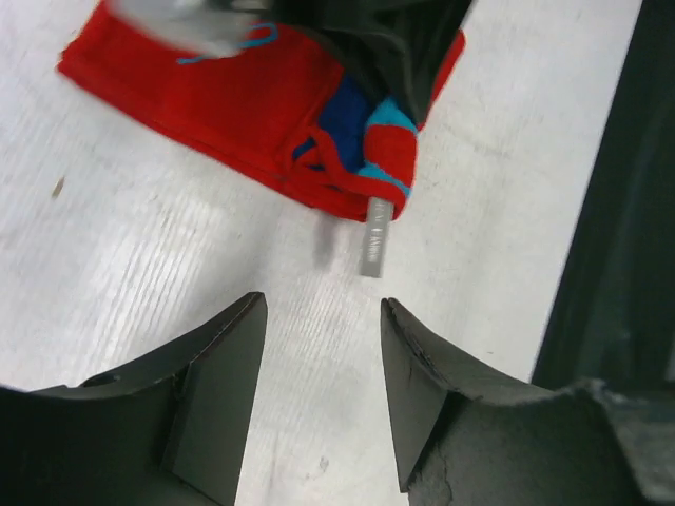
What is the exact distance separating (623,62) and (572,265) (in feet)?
0.62

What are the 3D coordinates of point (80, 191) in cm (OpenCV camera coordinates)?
(-14.5, -3.8, 23.5)

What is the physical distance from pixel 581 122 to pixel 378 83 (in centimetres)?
21.2

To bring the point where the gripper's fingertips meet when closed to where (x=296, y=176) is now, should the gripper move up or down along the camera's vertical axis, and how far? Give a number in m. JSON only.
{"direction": "up", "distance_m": 0.067}

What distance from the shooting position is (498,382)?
75 millimetres

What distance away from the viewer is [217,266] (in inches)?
10.05

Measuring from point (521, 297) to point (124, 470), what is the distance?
315mm

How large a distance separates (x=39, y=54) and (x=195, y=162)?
0.333 ft

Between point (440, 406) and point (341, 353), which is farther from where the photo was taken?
point (341, 353)

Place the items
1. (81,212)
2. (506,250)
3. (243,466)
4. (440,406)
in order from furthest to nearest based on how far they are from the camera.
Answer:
1. (506,250)
2. (243,466)
3. (81,212)
4. (440,406)

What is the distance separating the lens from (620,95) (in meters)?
0.36

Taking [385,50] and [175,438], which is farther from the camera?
[385,50]

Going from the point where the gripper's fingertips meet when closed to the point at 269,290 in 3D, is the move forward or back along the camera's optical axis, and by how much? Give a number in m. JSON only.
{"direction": "forward", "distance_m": 0.115}

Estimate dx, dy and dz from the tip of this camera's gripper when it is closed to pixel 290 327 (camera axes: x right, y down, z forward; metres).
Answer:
(-0.024, 0.028, 0.118)

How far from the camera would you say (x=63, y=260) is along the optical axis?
0.23 metres

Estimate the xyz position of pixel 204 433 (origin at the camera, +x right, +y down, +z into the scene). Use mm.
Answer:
(-27, 36, 85)

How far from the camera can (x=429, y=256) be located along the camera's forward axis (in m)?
0.30

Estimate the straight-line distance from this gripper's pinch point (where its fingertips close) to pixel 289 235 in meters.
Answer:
0.13

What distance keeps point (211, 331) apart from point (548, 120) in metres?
0.34

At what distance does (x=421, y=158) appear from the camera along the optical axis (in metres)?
0.30

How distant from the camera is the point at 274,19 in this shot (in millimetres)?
174

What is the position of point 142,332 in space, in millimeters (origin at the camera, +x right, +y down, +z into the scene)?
(-113, 44, 241)

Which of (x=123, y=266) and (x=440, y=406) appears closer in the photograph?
(x=440, y=406)

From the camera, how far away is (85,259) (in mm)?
234

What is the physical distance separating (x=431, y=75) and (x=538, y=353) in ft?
0.74

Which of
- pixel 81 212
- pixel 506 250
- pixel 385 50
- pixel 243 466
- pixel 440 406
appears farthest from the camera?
pixel 506 250

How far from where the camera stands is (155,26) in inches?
5.53
